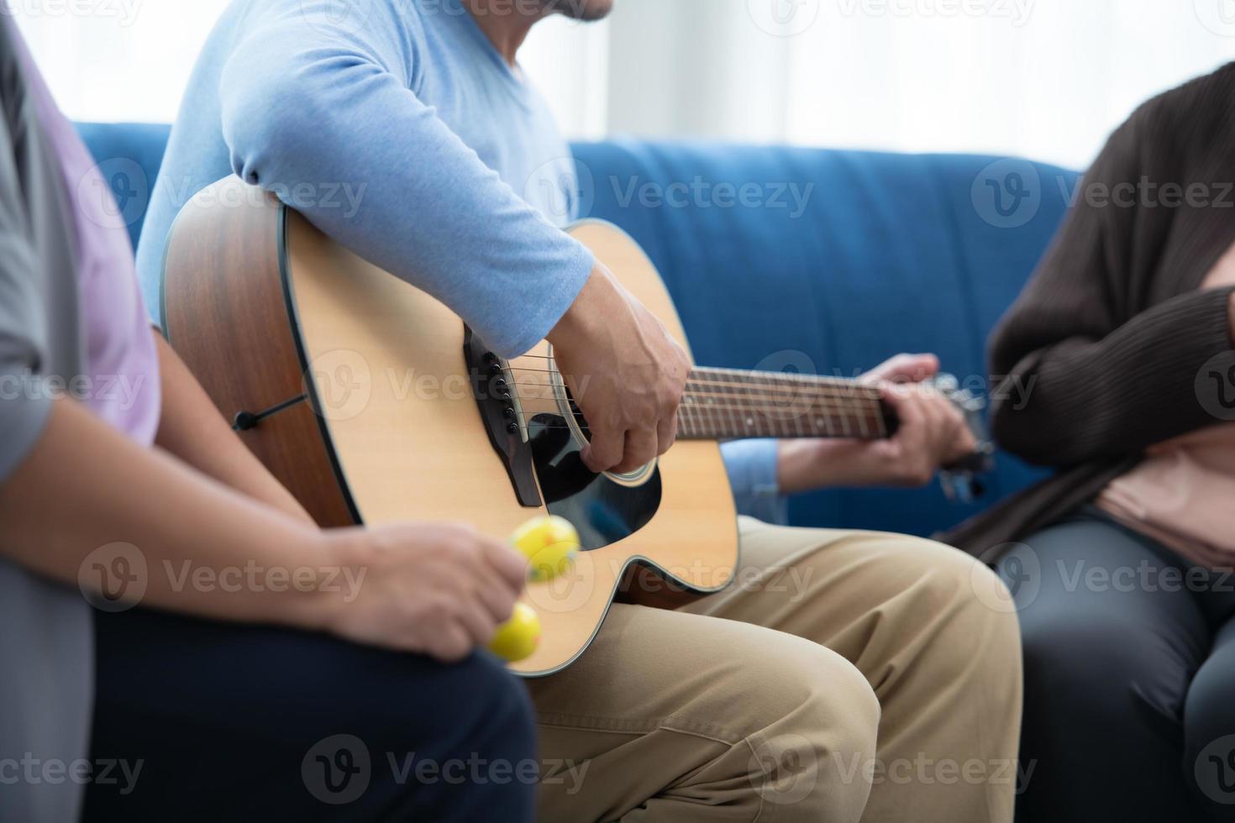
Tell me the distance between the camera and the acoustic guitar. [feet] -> About 4.1 feet.
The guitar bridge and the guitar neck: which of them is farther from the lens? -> The guitar neck.
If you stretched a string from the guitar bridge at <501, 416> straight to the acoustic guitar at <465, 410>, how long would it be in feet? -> About 0.1 feet.
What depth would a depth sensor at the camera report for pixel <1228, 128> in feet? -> About 5.5 feet.
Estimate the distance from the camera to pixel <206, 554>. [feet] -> About 3.1 feet.
